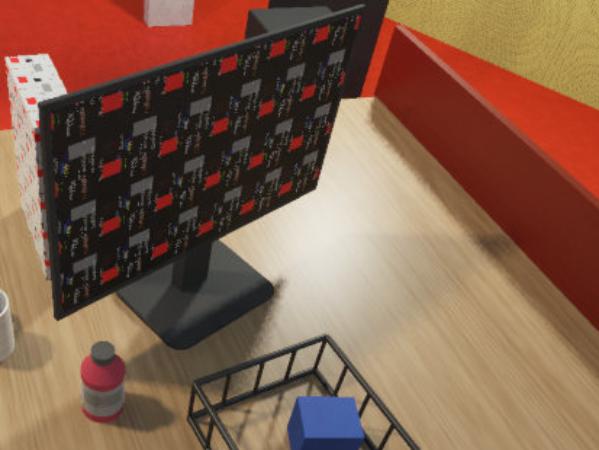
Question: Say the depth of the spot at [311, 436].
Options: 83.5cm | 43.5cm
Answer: 83.5cm

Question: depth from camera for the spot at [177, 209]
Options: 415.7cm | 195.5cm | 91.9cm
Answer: 91.9cm

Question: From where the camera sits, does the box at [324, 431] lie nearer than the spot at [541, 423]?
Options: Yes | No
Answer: Yes

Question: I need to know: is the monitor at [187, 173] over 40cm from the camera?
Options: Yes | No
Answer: Yes

